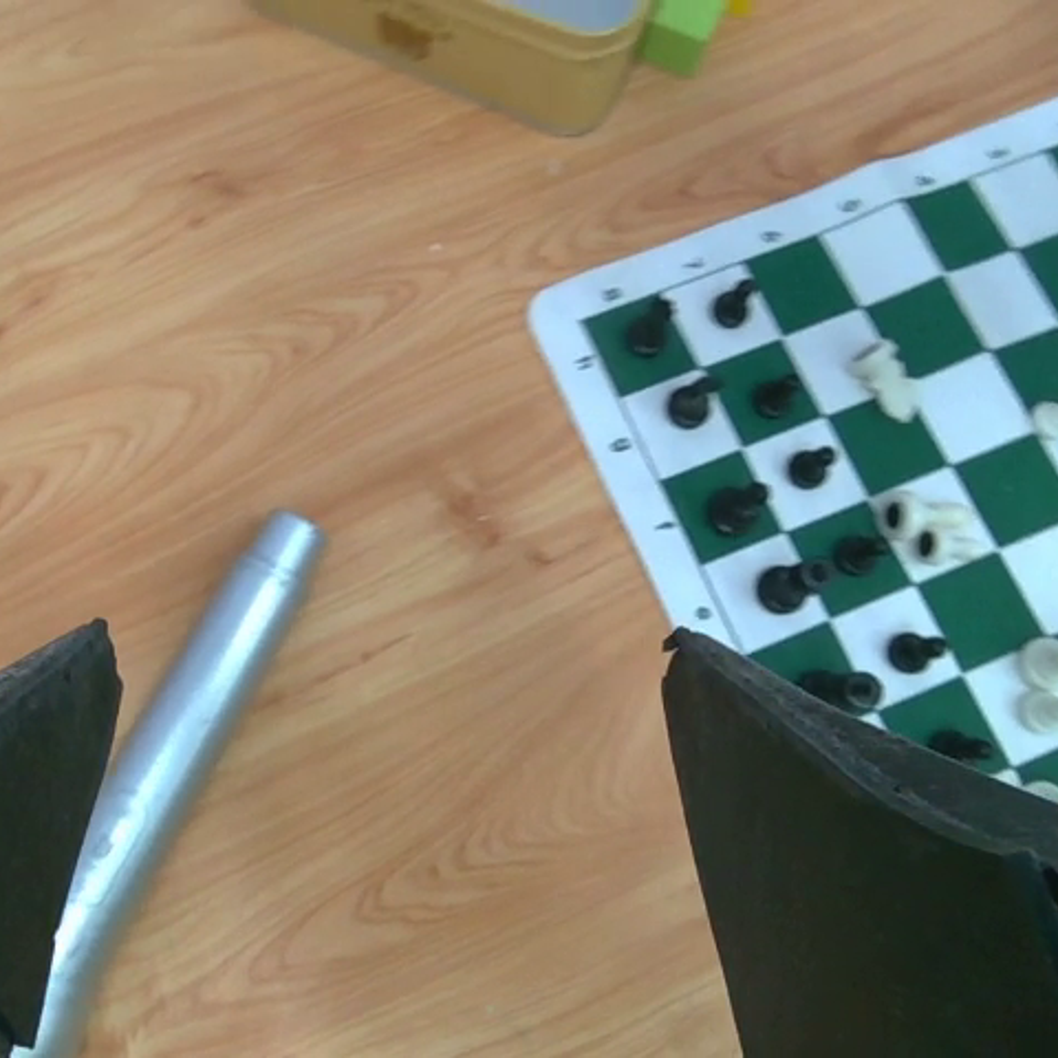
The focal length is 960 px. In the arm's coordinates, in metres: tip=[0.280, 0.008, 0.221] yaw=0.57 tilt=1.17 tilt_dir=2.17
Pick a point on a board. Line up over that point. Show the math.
Board: pixel (955, 254)
Where the gripper would land: (419, 740)
Gap right in the picture ≈ 0.225 m
Gap up in the picture ≈ 0.201 m
Picture right, in the arm's axes = (cos(yaw), sin(yaw)) = (cos(0.57), sin(0.57)) = (0.842, 0.540)
Picture up, in the arm's axes = (-sin(yaw), cos(yaw)) = (-0.540, 0.842)
Move = gap right × picture right + gap up × picture up = 0.225 × (0.842, 0.540) + 0.201 × (-0.540, 0.842) = (0.081, 0.291) m
Target = tip + move = (0.280, 0.008) + (0.081, 0.291) = (0.361, 0.299) m
Distance to move = √(0.081² + 0.291²) = 0.302 m
Lined up to begin with (within 0.02 m)? 0.302 ≥ 0.02, so no
